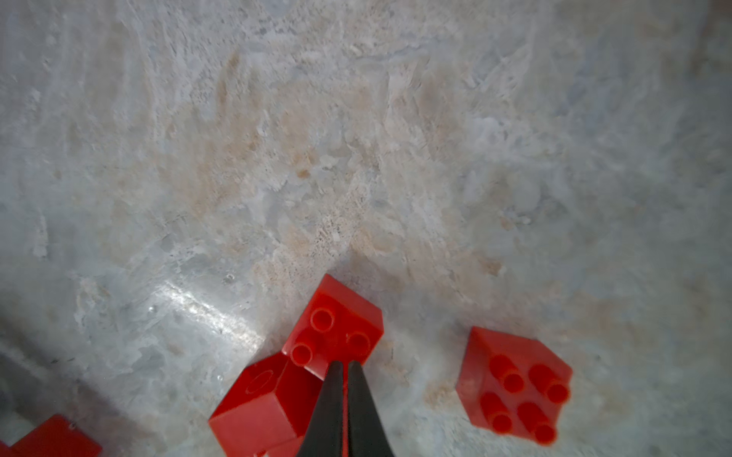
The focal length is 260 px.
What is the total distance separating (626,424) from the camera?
120 mm

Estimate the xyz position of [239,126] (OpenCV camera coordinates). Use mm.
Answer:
(-51, -44, 118)

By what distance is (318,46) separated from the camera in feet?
0.365

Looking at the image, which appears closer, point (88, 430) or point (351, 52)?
point (351, 52)

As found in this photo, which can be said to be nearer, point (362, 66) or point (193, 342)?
point (362, 66)

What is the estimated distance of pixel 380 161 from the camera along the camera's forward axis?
0.376 feet

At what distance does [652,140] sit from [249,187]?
173 millimetres

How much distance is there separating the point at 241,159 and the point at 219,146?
0.012m

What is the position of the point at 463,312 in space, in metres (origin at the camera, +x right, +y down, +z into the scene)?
(0.053, 0.036, 0.120)

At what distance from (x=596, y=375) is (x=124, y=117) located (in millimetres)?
248

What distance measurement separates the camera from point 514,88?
10.7cm

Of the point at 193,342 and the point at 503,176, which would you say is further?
the point at 193,342

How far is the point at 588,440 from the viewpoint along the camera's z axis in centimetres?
12.2

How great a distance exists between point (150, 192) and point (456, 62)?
0.494 feet

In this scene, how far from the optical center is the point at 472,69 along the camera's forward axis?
108mm

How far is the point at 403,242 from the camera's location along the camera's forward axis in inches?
4.65

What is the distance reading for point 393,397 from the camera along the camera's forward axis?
0.127 metres

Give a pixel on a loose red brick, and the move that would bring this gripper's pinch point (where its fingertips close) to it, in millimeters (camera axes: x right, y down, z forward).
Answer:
(515, 387), offset (62, 6, 3)
